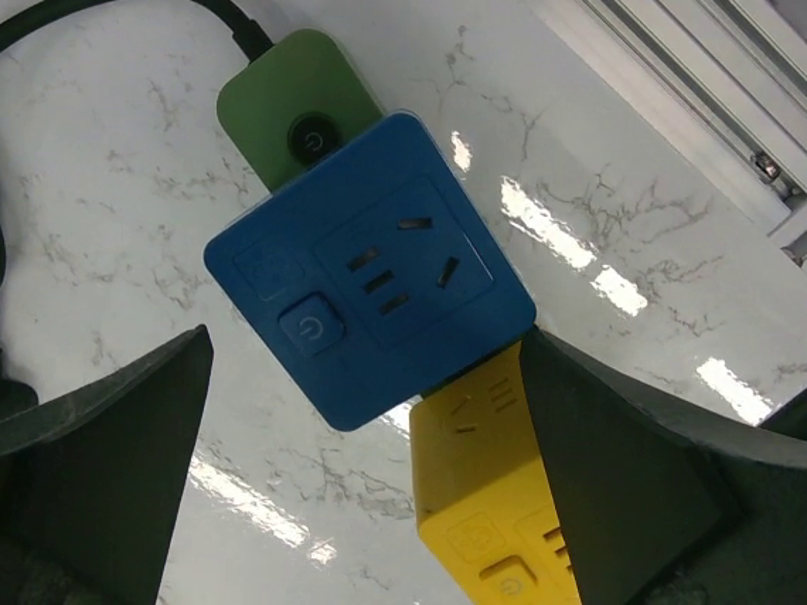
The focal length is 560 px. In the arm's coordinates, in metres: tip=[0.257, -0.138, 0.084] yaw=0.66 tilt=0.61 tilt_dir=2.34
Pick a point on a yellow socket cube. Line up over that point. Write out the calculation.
Yellow socket cube: at (487, 499)
Going straight down, the gripper lands at: (364, 343)
Offset right in the image: about 0.032 m
Offset up in the image: about -0.037 m
Image right, in the arm's axes = (cos(yaw), sin(yaw)) = (cos(0.66), sin(0.66)) = (0.790, 0.613)
Image up, in the arm's axes = (-sin(yaw), cos(yaw)) = (-0.613, 0.790)
Move = offset right * image right + offset up * image up = 0.032 * (0.790, 0.613) + (-0.037) * (-0.613, 0.790) = (0.048, -0.010) m
Goal = tip + move = (0.257, -0.138) + (0.048, -0.010) = (0.305, -0.148) m
Distance to move = sqrt(0.048^2 + (-0.010)^2) = 0.049 m
Lined up before moving (within 0.02 m)? 0.049 >= 0.02, so no
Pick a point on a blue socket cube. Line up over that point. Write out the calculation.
Blue socket cube: at (371, 268)
Going straight down, the gripper lands at: (364, 343)
Offset right in the image: about 0.003 m
Offset up in the image: about 0.025 m
Image right, in the arm's axes = (cos(yaw), sin(yaw)) = (cos(0.66), sin(0.66)) = (0.790, 0.613)
Image up, in the arm's axes = (-sin(yaw), cos(yaw)) = (-0.613, 0.790)
Move = offset right * image right + offset up * image up = 0.003 * (0.790, 0.613) + 0.025 * (-0.613, 0.790) = (-0.013, 0.022) m
Goal = tip + move = (0.257, -0.138) + (-0.013, 0.022) = (0.244, -0.116) m
Distance to move = sqrt((-0.013)^2 + 0.022^2) = 0.026 m
Lined up before moving (within 0.02 m)? 0.026 >= 0.02, so no
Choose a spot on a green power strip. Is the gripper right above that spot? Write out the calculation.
Green power strip: at (292, 106)
Going straight down, the gripper lands at: (364, 343)
Offset right in the image: about -0.026 m
Offset up in the image: about 0.062 m
Image right, in the arm's axes = (cos(yaw), sin(yaw)) = (cos(0.66), sin(0.66)) = (0.790, 0.613)
Image up, in the arm's axes = (-sin(yaw), cos(yaw)) = (-0.613, 0.790)
Move = offset right * image right + offset up * image up = -0.026 * (0.790, 0.613) + 0.062 * (-0.613, 0.790) = (-0.059, 0.033) m
Goal = tip + move = (0.257, -0.138) + (-0.059, 0.033) = (0.198, -0.105) m
Distance to move = sqrt((-0.059)^2 + 0.033^2) = 0.068 m
Lined up (within 0.02 m)? 0.068 >= 0.02, so no
